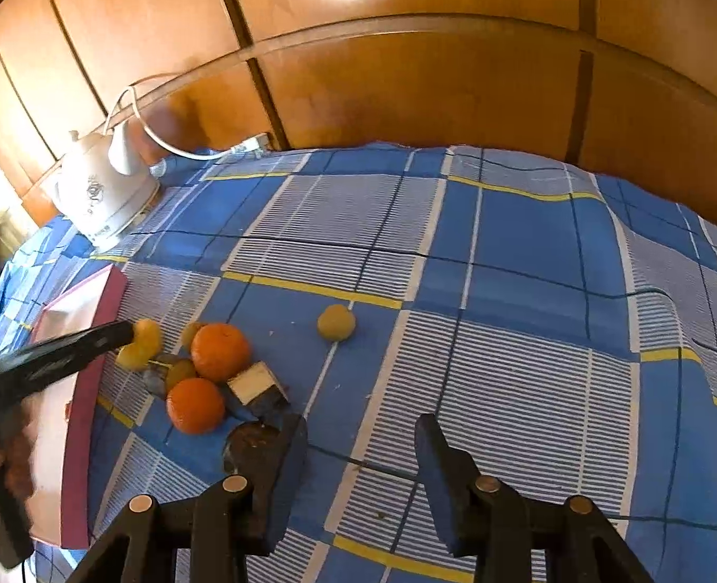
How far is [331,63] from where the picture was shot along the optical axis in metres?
0.320

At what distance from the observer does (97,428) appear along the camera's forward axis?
200 mm

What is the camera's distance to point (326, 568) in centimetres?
12.5

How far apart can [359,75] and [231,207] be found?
8.60 inches

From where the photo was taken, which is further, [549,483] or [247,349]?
[247,349]

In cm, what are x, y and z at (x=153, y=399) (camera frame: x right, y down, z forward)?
(-16.6, 8.1, 21.2)

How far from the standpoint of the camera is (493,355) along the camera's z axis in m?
0.189

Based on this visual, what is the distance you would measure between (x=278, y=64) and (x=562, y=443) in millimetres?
478

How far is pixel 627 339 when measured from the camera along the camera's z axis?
17.0 cm

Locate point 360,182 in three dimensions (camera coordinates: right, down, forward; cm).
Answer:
(0.2, -11.4, 32.5)

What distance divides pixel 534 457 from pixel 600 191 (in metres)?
0.290

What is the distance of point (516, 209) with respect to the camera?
264 millimetres

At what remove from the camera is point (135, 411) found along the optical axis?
0.680ft

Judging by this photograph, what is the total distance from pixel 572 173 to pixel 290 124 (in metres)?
0.362

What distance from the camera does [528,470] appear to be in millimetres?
141

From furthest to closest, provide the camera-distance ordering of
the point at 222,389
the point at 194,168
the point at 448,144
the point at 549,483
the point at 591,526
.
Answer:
the point at 194,168, the point at 448,144, the point at 222,389, the point at 549,483, the point at 591,526

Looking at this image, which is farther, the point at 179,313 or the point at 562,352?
the point at 179,313
